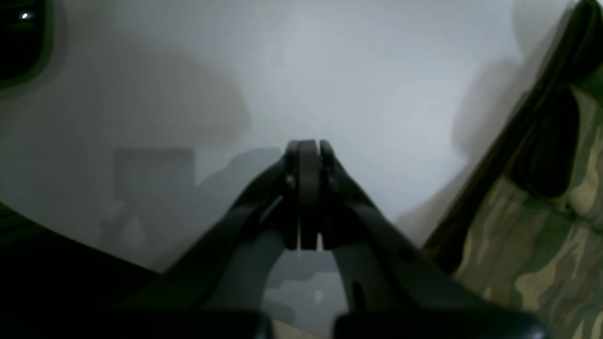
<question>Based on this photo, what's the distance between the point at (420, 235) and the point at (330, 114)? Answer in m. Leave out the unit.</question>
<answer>0.090</answer>
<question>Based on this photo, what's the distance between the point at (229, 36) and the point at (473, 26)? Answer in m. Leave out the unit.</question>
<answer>0.139</answer>
